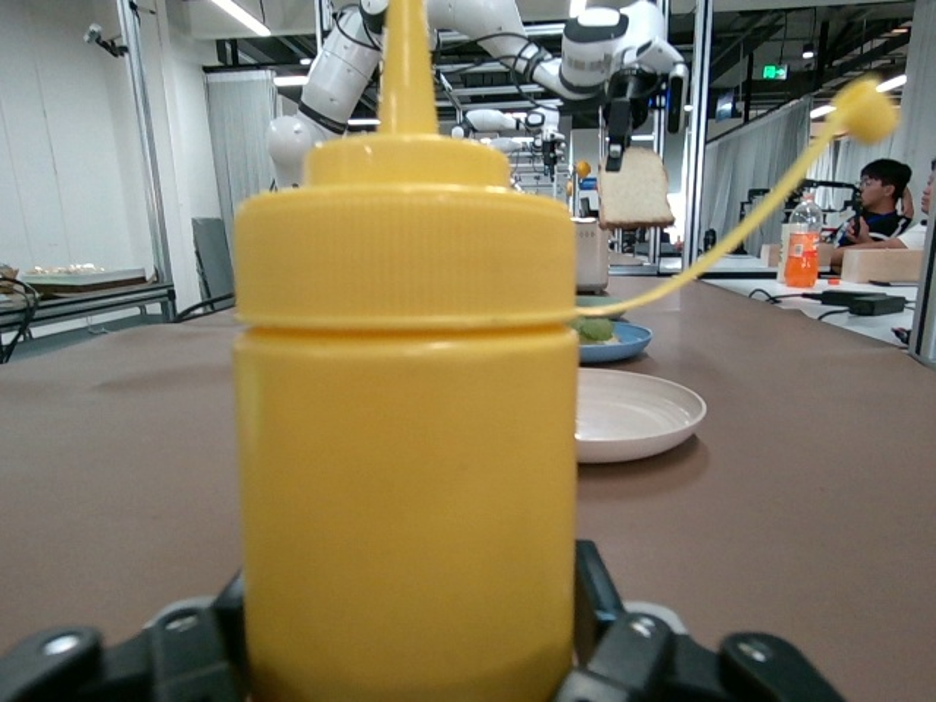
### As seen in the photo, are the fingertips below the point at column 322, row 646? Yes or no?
No.

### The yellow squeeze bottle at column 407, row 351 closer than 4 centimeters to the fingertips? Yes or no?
No.

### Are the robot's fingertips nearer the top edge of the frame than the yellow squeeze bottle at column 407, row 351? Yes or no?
No.

